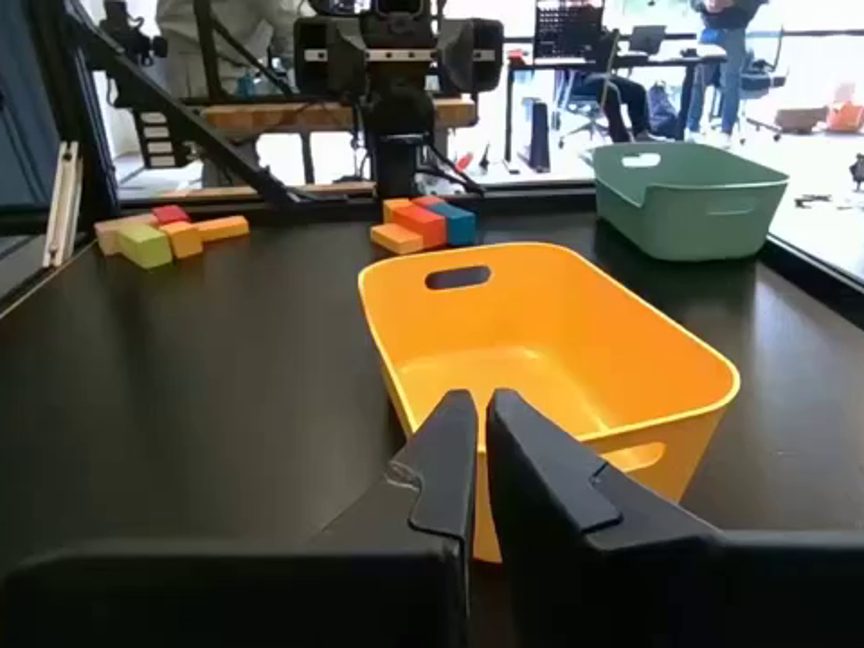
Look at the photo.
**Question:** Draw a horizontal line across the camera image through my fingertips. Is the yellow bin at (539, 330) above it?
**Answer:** yes

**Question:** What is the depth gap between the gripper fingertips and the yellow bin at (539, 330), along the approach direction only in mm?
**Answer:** 298

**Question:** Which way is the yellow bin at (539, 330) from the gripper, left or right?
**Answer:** right

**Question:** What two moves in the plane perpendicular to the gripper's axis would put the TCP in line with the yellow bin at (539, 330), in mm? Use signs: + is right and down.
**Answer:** (61, 96)

